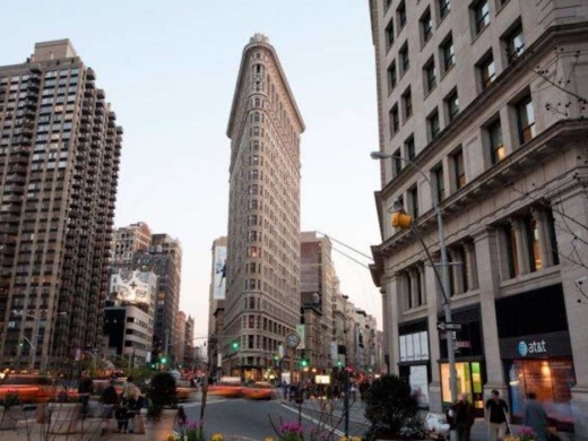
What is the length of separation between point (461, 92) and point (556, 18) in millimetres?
7315

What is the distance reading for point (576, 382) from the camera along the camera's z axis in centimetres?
1943

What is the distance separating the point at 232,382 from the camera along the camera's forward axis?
6001cm

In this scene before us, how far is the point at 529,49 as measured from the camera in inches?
885

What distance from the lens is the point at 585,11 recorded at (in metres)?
21.8

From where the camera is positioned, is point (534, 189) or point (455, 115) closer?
point (534, 189)

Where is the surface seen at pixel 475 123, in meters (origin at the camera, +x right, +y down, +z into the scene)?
(8.80, -4.69, 27.10)

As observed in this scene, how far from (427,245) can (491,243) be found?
266 inches

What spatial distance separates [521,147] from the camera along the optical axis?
72.9 feet

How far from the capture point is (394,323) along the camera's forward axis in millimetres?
37129

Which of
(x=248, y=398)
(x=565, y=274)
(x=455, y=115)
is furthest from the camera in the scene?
(x=248, y=398)

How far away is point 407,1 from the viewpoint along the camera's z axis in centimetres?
3777

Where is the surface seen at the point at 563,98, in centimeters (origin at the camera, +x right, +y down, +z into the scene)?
(998, -450, 2073)

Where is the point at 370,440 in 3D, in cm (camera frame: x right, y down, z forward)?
(194, 559, 1415)

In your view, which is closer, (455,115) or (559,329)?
(559,329)

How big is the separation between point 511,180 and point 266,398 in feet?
116

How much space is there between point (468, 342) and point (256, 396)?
99.8 ft

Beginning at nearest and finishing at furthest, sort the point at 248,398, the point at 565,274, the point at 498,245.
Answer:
1. the point at 565,274
2. the point at 498,245
3. the point at 248,398

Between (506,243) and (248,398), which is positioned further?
(248,398)

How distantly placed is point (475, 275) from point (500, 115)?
772cm

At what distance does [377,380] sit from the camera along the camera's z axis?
16721 mm

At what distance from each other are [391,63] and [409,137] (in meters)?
7.42

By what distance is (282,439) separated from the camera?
29.0 ft
